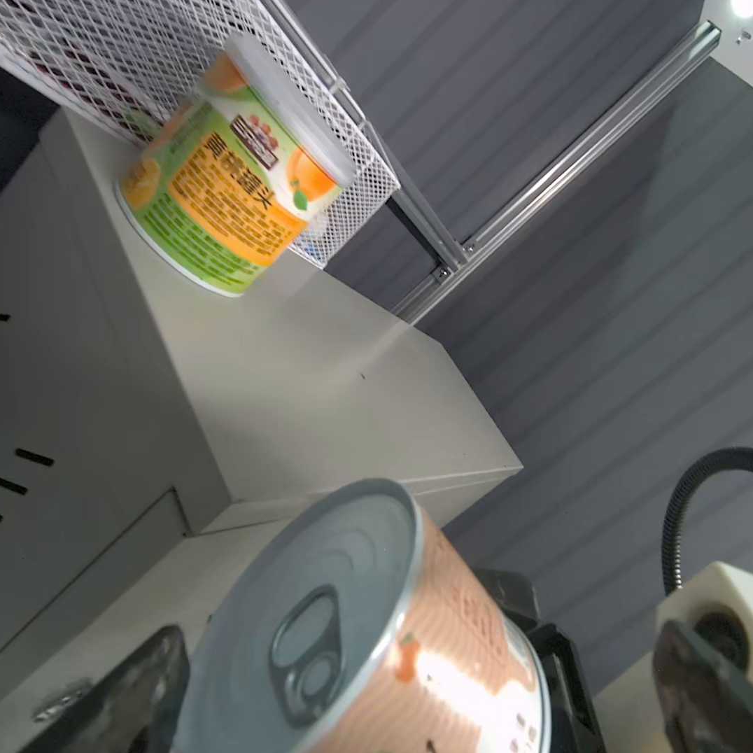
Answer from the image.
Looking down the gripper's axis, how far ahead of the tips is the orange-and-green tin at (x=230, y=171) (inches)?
6.1 inches in the pointing direction.
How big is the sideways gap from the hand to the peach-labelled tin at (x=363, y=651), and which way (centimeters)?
About 1.0 centimeters left.
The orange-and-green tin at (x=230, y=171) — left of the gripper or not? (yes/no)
yes
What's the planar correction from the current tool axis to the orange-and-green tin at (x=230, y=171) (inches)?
Go 3.0 inches left and 2.8 inches up.
